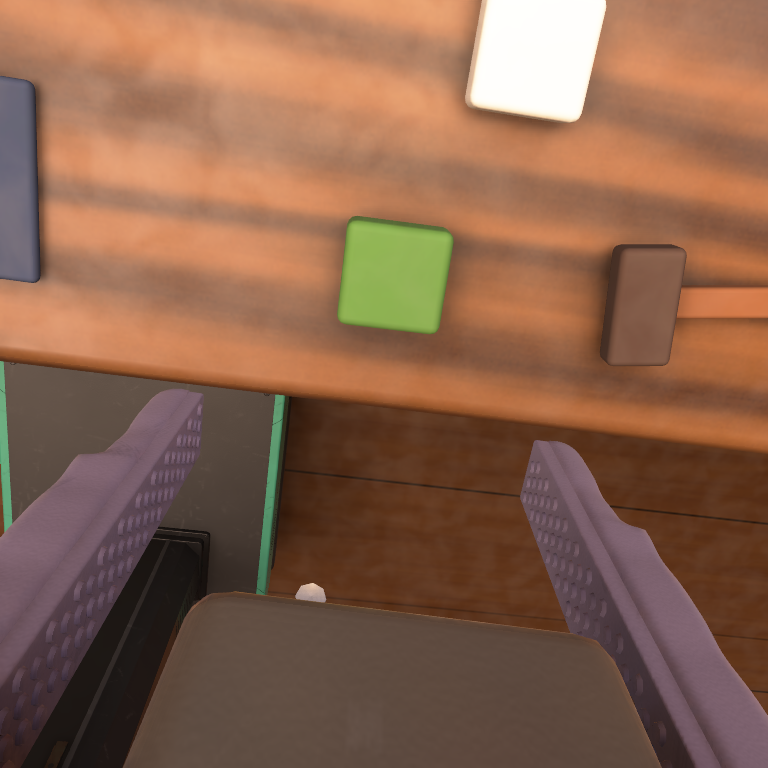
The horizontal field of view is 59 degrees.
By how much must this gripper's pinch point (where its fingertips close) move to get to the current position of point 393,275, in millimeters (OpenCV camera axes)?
(9, -71, 177)

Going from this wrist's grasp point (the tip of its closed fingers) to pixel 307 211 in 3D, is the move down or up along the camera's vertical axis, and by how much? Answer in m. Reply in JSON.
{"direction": "up", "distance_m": 0.106}

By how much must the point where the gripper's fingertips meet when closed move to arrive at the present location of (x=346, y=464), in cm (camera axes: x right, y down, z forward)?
(-6.6, 13.5, 109.4)

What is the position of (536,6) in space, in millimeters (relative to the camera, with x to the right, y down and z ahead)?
(69, -170, 303)

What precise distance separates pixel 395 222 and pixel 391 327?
54mm

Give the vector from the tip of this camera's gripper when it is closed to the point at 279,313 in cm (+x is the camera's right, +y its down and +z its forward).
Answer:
(-5.4, -5.5, 20.6)

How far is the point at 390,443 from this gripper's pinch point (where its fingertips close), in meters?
1.08

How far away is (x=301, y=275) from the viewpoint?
1.205ft

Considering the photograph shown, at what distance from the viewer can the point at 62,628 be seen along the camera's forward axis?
0.302ft

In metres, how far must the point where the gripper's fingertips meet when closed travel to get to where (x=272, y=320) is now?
0.22

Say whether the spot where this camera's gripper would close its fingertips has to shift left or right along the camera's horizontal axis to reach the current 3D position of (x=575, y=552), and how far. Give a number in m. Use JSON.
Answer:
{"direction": "right", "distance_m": 0.040}

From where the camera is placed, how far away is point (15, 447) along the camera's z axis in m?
0.96

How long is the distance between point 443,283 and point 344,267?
52 millimetres

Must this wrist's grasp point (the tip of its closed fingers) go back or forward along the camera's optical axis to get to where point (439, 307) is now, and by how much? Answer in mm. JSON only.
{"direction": "forward", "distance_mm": 185}

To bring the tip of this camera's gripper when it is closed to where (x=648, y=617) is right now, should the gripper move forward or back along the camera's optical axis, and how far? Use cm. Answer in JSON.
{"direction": "back", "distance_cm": 6.3}

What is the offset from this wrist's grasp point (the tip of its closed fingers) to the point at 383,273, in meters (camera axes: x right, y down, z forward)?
(0.004, -0.072, 0.176)

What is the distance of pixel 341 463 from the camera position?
1260mm

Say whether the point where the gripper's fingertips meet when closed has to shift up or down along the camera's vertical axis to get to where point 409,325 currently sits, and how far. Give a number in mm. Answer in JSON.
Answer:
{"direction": "up", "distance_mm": 46}

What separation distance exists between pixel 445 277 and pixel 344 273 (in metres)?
0.05

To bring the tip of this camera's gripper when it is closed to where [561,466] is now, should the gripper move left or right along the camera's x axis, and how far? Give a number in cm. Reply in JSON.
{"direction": "right", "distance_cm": 4.5}
